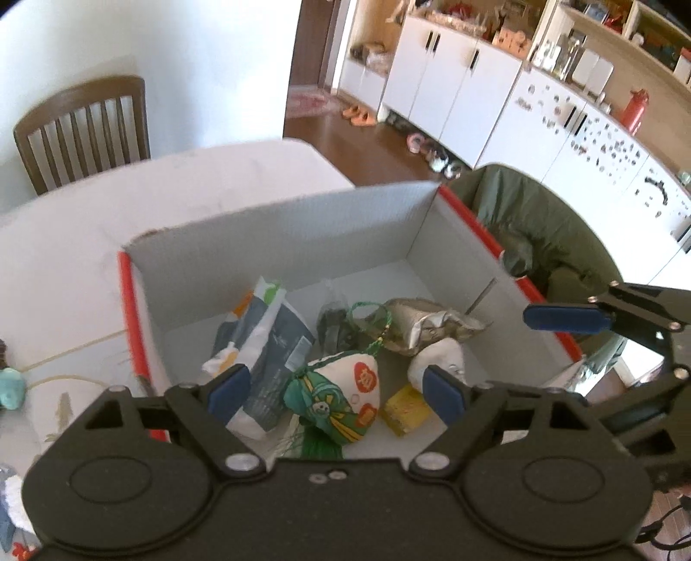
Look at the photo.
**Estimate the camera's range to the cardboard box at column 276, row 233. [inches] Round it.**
10

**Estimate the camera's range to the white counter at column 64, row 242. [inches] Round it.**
11

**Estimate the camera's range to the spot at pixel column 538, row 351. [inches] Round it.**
9

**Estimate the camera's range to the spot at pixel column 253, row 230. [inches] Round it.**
9

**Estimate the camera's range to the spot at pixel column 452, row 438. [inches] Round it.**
3

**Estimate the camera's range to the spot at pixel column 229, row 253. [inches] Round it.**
9

